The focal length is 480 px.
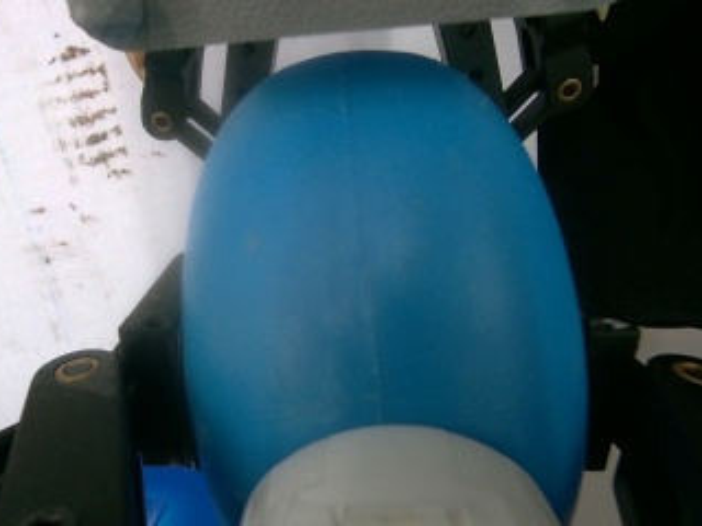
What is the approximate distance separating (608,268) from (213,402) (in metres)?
0.401

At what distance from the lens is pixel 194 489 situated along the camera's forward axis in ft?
0.963

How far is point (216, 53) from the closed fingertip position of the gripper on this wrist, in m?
0.188

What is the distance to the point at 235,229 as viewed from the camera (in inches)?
2.80

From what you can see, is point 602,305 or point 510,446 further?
point 602,305

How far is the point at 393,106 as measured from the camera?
75mm

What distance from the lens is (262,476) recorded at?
0.066m

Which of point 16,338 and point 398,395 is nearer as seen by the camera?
point 398,395

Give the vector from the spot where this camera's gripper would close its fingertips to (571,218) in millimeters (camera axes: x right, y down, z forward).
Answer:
(177, -44, 286)

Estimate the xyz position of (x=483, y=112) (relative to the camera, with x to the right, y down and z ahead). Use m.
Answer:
(0.022, -0.025, 0.080)

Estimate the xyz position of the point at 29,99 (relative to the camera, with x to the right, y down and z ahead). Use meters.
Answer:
(-0.180, -0.092, 0.251)

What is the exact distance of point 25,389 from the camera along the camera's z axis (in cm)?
31.5

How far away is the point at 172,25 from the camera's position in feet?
0.281

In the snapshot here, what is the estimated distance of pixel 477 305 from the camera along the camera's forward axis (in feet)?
0.223

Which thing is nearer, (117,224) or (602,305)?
(117,224)

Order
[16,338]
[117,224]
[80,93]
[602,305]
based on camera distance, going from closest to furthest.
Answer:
[80,93] < [117,224] < [16,338] < [602,305]

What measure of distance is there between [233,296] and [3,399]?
0.354 m

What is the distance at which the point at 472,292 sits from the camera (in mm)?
68

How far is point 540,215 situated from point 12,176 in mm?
302

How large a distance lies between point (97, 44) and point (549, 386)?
0.272 meters

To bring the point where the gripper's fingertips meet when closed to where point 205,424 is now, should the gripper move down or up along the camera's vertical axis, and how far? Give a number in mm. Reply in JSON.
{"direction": "down", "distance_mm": 17}

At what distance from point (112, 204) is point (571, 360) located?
0.878 feet

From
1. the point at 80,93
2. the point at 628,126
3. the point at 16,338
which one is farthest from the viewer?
the point at 628,126

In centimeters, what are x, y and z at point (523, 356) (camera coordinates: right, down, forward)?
(2.4, 1.3, 6.8)

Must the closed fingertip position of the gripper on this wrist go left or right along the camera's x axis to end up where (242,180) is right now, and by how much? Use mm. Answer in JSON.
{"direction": "left", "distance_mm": 17}

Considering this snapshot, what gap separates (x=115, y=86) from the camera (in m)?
0.249

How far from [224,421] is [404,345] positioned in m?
0.028
